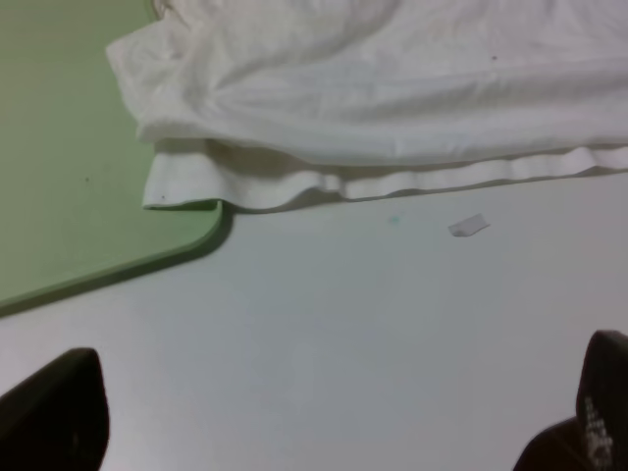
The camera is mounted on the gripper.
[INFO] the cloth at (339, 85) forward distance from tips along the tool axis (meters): 0.372
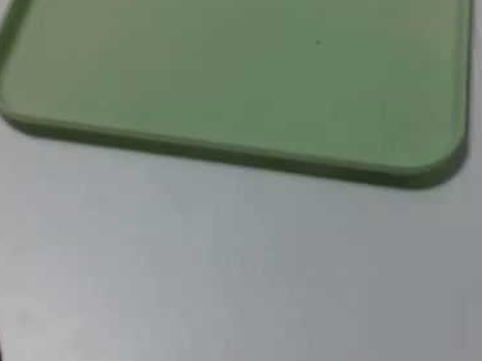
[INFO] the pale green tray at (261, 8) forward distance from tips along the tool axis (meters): 0.350
